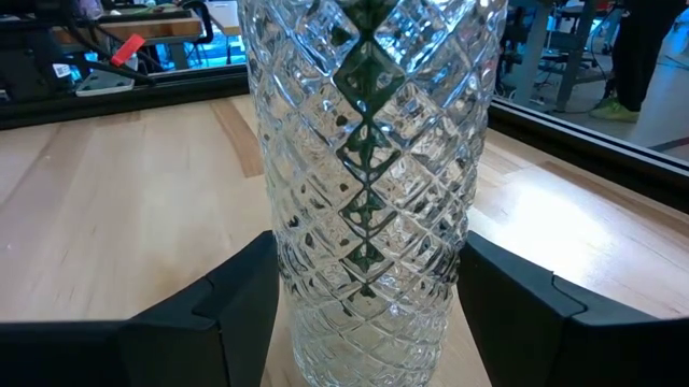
range to the spot at column 458, row 174	8 centimetres
the spot at column 335, row 275 observed depth	8 centimetres
depth at the spot at column 353, row 127	7 centimetres
the spot at column 229, row 347/the spot at column 132, row 341 farther from lens	The spot at column 229, row 347
